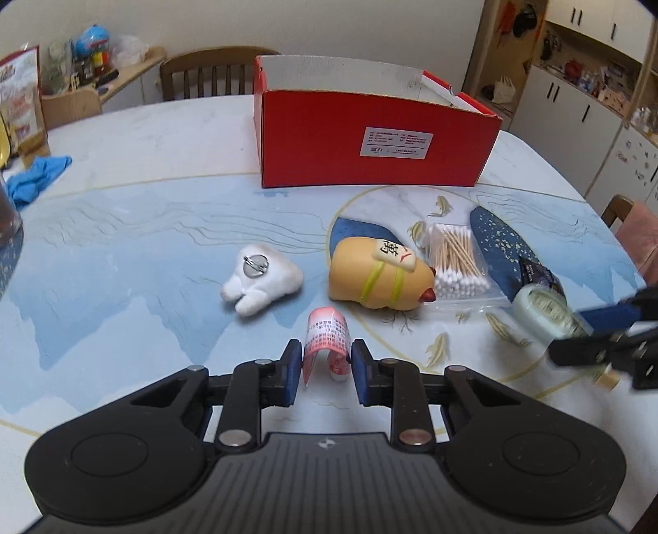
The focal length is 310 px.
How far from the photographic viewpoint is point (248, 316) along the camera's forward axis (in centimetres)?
21.3

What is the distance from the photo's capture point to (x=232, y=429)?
0.063 m

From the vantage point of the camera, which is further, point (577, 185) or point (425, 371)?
point (577, 185)

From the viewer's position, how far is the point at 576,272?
294 millimetres

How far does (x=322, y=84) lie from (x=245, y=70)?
772 mm

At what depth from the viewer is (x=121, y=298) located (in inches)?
8.13

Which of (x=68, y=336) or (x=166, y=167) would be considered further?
(x=166, y=167)

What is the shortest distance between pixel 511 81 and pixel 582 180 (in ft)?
4.320

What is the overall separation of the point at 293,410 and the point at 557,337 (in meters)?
0.171

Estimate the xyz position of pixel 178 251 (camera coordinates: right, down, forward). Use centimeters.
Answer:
(-12.8, -1.9, 24.5)

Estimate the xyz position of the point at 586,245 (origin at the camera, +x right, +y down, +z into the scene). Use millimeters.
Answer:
(397, -43, 341)

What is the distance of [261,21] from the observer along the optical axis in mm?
839

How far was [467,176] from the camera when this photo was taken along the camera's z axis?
0.359m

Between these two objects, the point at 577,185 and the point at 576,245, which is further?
the point at 577,185

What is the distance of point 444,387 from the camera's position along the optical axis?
9.1 centimetres

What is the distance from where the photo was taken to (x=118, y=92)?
0.542 m

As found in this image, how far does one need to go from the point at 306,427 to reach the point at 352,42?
1.297 m

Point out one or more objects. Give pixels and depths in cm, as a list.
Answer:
- small pink-and-white tube (327, 343): 14.2 cm
- open red box (370, 144): 29.6 cm
- pale blue table (123, 255): 23.5 cm
